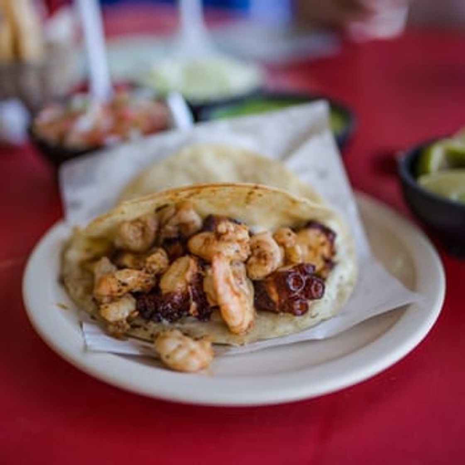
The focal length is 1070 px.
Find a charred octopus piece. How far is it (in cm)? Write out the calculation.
Position in the image: (289, 290)
Opposite edges: (255, 299), (322, 281)
Apparent size = √((322 - 255)² + (299 - 281)²) = 69 px
Real size ≈ 3.1 cm
Depth = focal length × real size / apparent size = 1070 × 3.1 / 69 = 48.1 cm
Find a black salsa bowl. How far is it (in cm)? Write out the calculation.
Position in the image: (279, 102)
Opposite edges: (192, 106), (354, 116)
Apparent size = √((354 - 192)² + (116 - 106)²) = 162 px
Real size ≈ 11.0 cm
Depth = focal length × real size / apparent size = 1070 × 11.0 / 162 = 72.7 cm
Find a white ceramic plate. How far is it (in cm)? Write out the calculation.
Position in the image: (267, 363)
Opposite edges: (52, 347), (436, 314)
Apparent size = √((436 - 52)² + (347 - 314)²) = 385 px
Real size ≈ 16.1 cm
Depth = focal length × real size / apparent size = 1070 × 16.1 / 385 = 44.7 cm
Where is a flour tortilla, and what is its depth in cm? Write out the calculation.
Position in the image: (231, 206)
Opposite edges: (64, 250), (355, 258)
Apparent size = √((355 - 64)² + (258 - 250)²) = 291 px
Real size ≈ 13.5 cm
Depth = focal length × real size / apparent size = 1070 × 13.5 / 291 = 49.6 cm
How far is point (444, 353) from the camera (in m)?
0.470
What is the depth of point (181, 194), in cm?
49.4
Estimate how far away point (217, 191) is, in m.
0.490
